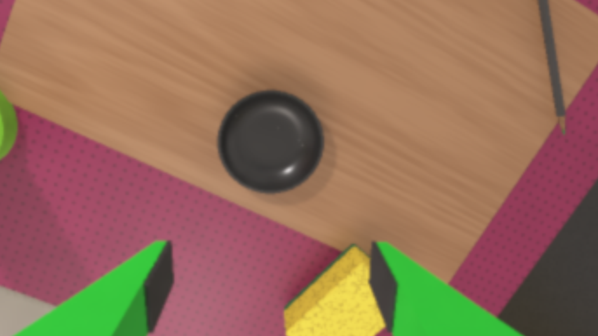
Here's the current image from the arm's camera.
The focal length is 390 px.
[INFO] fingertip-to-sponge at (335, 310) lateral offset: 5.7 centimetres right
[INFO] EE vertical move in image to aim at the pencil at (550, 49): Up
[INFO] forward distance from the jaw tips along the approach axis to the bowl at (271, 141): 22.3 centimetres
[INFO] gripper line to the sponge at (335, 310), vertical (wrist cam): 16.7 centimetres down
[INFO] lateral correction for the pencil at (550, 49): Right
